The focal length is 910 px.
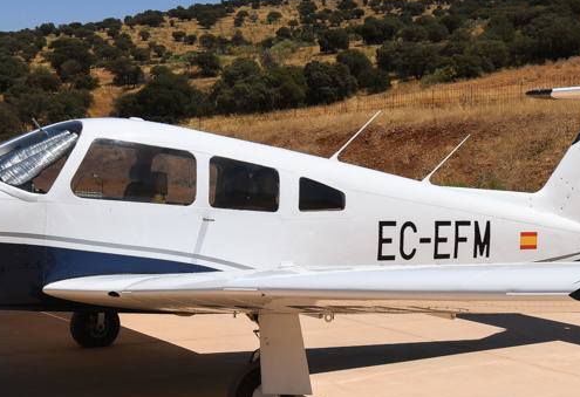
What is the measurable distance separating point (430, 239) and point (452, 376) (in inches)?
52.6

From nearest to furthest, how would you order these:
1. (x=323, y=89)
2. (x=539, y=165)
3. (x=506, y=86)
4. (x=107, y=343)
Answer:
1. (x=107, y=343)
2. (x=539, y=165)
3. (x=506, y=86)
4. (x=323, y=89)

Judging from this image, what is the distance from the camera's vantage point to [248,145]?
25.5 feet

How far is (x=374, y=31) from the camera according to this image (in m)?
75.5

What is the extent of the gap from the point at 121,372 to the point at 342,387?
6.90ft

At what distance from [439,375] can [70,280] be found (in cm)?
365

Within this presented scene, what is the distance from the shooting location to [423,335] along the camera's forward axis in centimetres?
1048

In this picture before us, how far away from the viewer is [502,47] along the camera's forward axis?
2178 inches

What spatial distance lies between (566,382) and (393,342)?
230 centimetres

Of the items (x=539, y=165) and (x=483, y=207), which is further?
(x=539, y=165)

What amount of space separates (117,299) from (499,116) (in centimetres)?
2947

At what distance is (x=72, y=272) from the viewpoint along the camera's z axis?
7.19 metres

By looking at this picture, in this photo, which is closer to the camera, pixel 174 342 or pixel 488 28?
pixel 174 342

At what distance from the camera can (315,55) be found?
72.6 m

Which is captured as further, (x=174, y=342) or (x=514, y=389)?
(x=174, y=342)

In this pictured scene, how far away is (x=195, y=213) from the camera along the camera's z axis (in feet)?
24.6

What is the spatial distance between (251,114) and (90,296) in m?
43.5

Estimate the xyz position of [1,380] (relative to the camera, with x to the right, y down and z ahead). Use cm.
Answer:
(-264, 166, 817)

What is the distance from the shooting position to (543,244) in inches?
361

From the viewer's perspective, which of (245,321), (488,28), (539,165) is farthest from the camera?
(488,28)

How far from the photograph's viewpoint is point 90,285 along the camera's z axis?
6954mm

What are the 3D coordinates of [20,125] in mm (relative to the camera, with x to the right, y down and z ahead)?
(-14119, -3738, 48262)

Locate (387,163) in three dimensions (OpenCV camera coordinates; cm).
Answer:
(369, -129, 3495)
